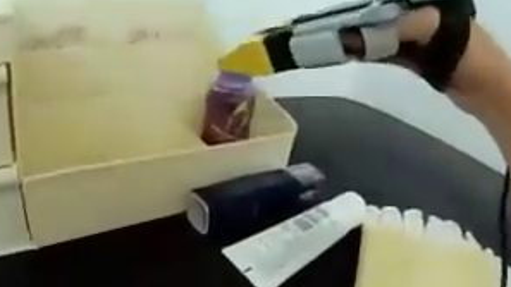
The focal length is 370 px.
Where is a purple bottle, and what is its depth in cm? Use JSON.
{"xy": [227, 105], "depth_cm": 28.4}
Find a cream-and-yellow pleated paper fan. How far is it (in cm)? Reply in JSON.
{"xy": [427, 280], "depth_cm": 22.2}
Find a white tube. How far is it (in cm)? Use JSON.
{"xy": [270, 256], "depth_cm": 23.5}
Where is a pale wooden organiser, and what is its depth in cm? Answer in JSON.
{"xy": [30, 122], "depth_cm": 23.8}
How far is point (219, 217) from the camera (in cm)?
24.5
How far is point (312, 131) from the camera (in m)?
0.474
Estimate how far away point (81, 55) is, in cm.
26.6
